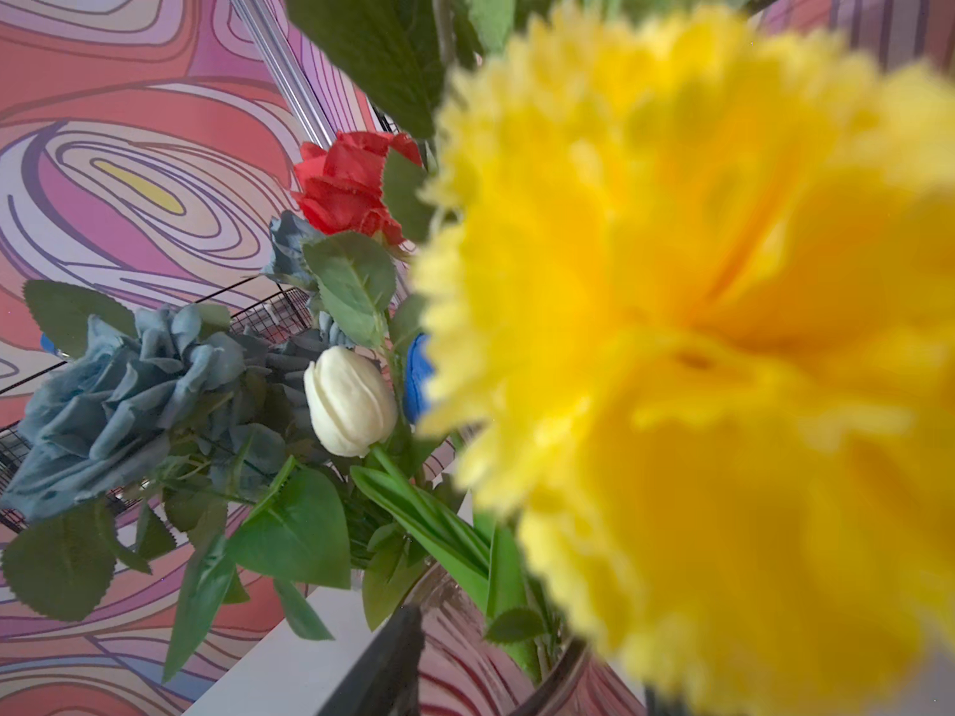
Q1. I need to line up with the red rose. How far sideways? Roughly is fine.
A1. 4 inches to the left.

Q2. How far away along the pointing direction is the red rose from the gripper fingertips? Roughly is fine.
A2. 6 inches.

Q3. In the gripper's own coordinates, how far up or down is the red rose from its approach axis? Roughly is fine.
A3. 3 inches up.

